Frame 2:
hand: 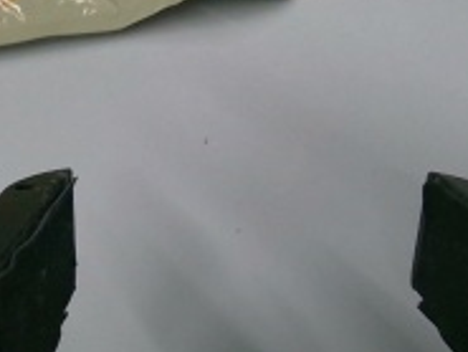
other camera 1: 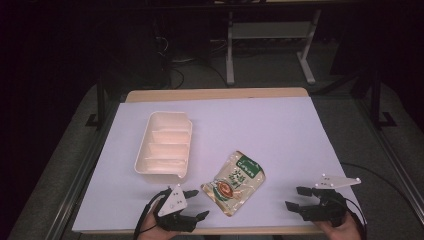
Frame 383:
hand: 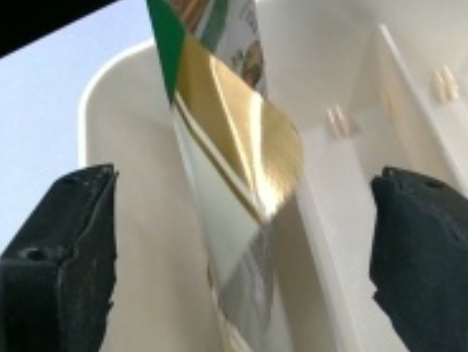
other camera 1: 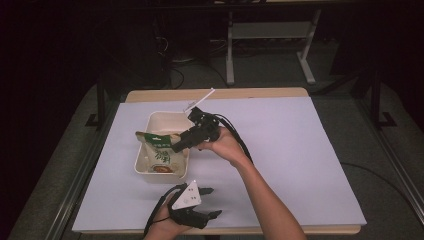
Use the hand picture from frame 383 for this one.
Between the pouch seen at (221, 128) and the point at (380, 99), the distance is eight inches.
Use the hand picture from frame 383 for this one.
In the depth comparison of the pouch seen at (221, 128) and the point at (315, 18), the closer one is the pouch seen at (221, 128).
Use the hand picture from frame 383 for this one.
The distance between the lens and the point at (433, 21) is nine inches.
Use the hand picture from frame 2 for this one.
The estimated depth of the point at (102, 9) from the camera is eight inches.
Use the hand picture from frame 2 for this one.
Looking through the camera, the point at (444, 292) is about four inches away.
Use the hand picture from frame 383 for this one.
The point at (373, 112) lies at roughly eleven inches from the camera.
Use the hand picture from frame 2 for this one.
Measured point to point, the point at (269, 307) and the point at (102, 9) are five inches apart.
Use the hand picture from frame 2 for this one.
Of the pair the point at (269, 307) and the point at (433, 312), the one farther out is the point at (269, 307).
